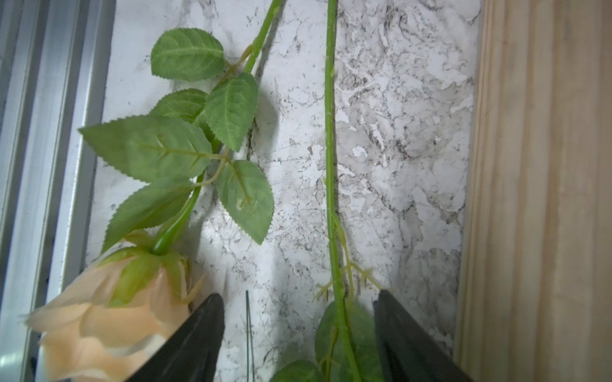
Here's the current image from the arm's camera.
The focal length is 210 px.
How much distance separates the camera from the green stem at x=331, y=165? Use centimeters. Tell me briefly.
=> The distance from the camera to the green stem at x=331, y=165 is 14.1 centimeters.
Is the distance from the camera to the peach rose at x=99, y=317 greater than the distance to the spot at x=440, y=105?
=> no
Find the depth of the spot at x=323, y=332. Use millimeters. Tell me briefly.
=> Relative to the camera, the spot at x=323, y=332 sits at a depth of 133 millimeters.
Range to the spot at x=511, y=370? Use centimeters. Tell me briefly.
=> The distance between the lens and the spot at x=511, y=370 is 9.5 centimeters.
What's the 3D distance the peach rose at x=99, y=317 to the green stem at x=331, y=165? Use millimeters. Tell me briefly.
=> From the peach rose at x=99, y=317 to the green stem at x=331, y=165 it is 131 millimeters.
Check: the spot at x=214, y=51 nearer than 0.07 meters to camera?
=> no
